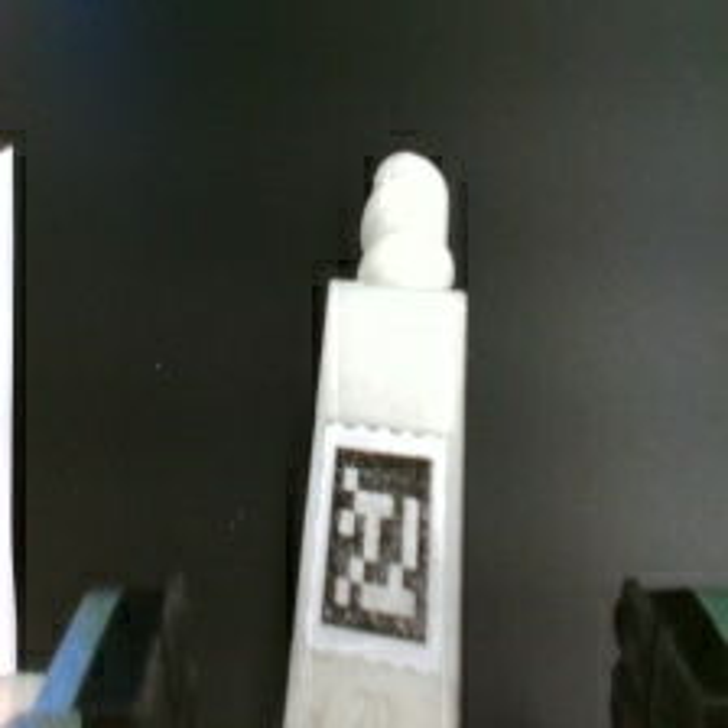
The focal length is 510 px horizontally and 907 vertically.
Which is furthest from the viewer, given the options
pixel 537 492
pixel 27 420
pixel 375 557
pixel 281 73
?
pixel 281 73

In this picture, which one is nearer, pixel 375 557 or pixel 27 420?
pixel 375 557

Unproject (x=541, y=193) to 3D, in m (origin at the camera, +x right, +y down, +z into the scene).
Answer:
(0.051, -0.028, 0.153)

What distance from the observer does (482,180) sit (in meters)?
0.156

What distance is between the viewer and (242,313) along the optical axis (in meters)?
0.154

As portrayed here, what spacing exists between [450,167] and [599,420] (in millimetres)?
61

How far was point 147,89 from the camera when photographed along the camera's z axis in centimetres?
18.4

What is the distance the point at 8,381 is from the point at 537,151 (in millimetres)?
166

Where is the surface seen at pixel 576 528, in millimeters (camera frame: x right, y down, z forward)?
(51, 23, 125)

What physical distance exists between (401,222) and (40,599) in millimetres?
110

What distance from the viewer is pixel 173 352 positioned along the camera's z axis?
0.153m

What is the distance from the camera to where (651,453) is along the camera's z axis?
128 millimetres

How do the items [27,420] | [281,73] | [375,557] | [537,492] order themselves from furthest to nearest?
[281,73]
[27,420]
[537,492]
[375,557]

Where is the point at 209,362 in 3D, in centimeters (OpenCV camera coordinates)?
(-4.7, 0.1, 15.0)

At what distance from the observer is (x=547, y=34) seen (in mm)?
169

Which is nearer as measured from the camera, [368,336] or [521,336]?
[368,336]

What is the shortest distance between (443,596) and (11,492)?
128mm

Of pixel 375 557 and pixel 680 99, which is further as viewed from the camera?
pixel 680 99

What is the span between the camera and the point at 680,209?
14.5 cm

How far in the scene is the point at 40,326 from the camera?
16.1cm

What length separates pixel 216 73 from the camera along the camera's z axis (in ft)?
0.598

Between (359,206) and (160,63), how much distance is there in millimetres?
85

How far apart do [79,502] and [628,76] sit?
0.581ft
